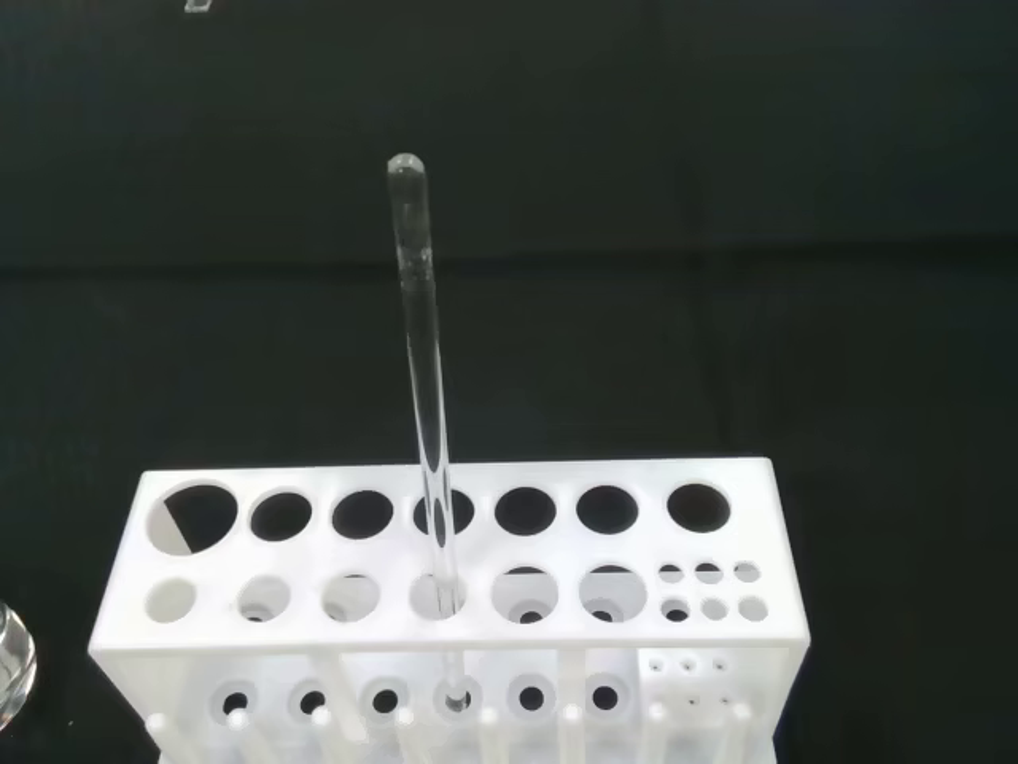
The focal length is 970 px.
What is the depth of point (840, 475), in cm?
45.0
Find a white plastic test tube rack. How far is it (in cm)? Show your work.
Pixel: (667, 549)
Opposite edges: (99, 610), (804, 610)
Size in pixels = 804 - 99 = 705 px
True size ≈ 22.6 cm
Depth = focal length × true size / size in pixels = 970 × 22.6 / 705 = 31.1 cm
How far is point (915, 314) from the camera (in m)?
0.516
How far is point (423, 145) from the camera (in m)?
0.630
